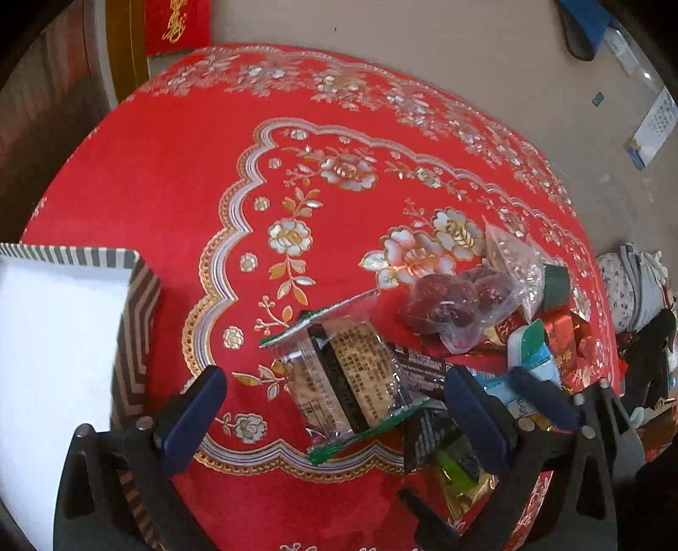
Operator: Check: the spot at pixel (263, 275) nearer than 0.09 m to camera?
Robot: no
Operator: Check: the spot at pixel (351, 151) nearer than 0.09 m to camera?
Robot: no
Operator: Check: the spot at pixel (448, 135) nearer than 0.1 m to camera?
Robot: no
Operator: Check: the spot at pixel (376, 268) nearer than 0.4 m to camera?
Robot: yes
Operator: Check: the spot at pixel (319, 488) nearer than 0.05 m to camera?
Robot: no
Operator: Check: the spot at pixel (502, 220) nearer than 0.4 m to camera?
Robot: yes
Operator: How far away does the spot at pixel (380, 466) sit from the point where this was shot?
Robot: 0.120 m
